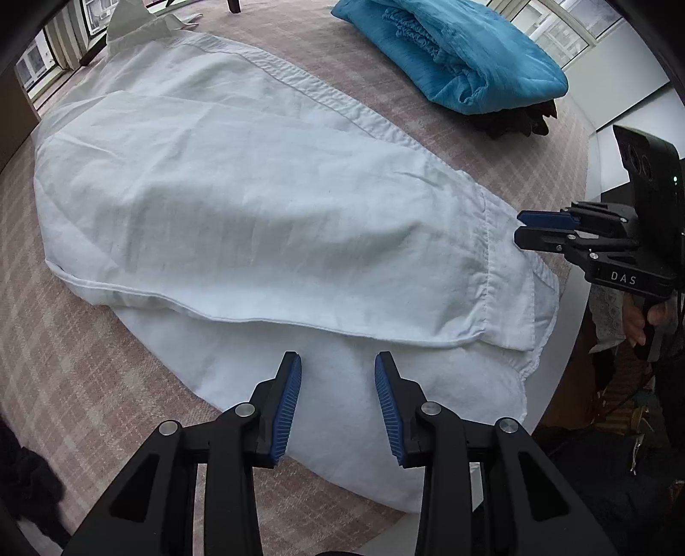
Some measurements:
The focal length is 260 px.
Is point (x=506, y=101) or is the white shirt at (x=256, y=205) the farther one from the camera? Point (x=506, y=101) is further away.
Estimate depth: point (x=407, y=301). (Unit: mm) It's about 144 mm away.
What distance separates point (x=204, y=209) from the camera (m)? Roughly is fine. Roughly 0.12 m.
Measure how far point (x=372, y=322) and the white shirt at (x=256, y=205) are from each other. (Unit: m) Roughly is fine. approx 0.09 m
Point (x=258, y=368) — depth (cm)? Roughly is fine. 12 cm, roughly.
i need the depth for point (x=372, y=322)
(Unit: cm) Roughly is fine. Its depth is about 14 cm.
